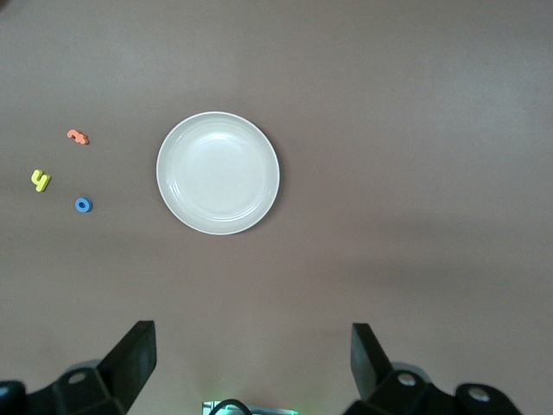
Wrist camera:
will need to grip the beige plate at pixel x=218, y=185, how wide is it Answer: The beige plate at pixel x=218, y=185 has a width of 20 cm.
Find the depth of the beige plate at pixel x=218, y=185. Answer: The z-distance from the camera to the beige plate at pixel x=218, y=185 is 56 cm.
